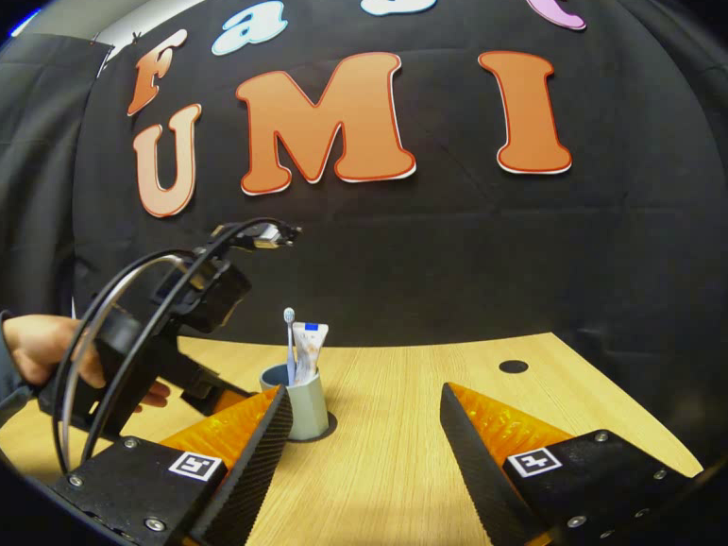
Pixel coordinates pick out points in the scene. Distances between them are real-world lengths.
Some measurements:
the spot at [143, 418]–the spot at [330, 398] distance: 31.5 centimeters
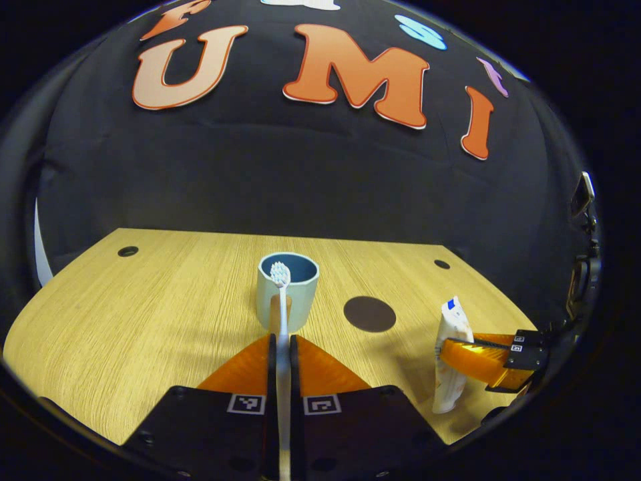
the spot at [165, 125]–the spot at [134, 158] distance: 14.3 centimeters
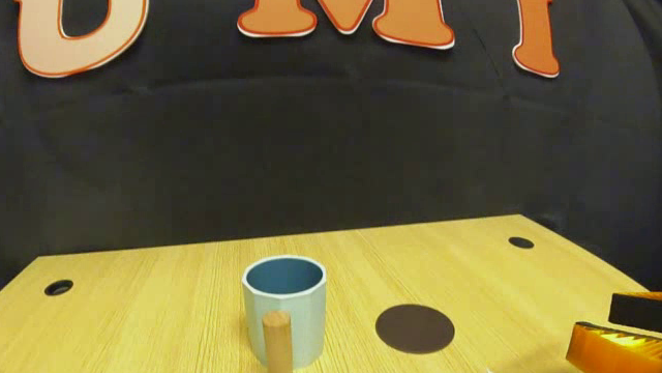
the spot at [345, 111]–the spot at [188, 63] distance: 28.7 centimeters
